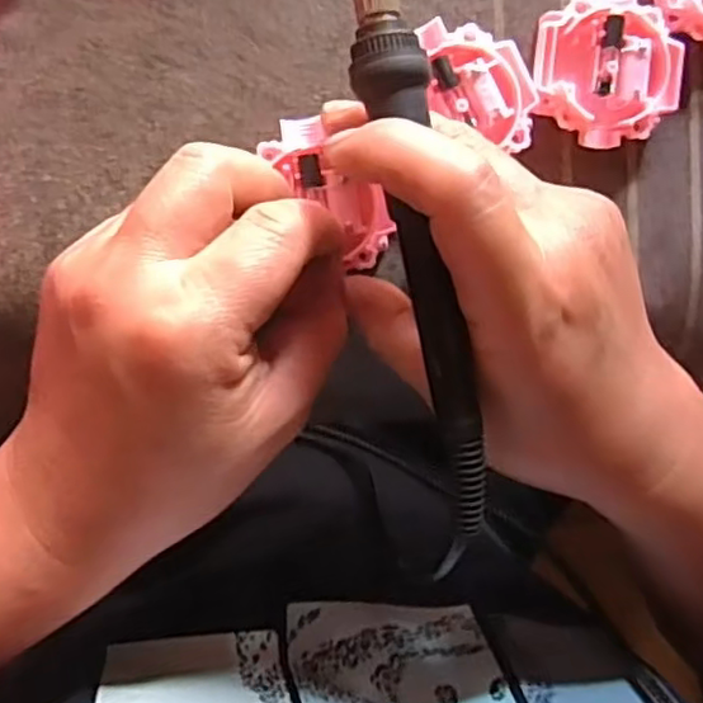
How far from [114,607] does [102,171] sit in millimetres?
168

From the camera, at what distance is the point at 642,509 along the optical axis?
0.866ft

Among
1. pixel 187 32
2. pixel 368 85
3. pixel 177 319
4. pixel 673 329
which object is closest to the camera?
pixel 177 319

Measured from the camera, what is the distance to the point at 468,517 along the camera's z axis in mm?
230

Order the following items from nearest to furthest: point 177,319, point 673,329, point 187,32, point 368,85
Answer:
point 177,319
point 368,85
point 187,32
point 673,329

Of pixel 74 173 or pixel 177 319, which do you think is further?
pixel 74 173

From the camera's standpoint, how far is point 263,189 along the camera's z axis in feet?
0.760

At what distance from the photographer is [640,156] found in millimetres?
287

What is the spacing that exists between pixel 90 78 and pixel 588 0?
17.2 centimetres

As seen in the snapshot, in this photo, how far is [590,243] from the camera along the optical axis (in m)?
0.221

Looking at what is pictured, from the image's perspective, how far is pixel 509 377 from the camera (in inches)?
8.75

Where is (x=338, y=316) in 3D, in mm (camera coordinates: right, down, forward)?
(-4, -11, 249)

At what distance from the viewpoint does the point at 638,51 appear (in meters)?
0.268

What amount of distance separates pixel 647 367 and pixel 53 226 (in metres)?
0.197

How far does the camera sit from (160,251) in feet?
0.690

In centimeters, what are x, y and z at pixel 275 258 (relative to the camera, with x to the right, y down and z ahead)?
(-2.0, -2.5, 21.1)

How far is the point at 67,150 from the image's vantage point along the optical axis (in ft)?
0.858

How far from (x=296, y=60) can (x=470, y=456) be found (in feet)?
0.479

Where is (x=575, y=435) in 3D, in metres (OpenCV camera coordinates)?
(0.066, 0.024, 0.234)

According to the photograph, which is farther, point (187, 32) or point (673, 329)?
point (673, 329)

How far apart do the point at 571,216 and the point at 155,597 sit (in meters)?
0.218

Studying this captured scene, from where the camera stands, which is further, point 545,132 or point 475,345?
point 545,132

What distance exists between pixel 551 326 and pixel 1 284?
0.177m
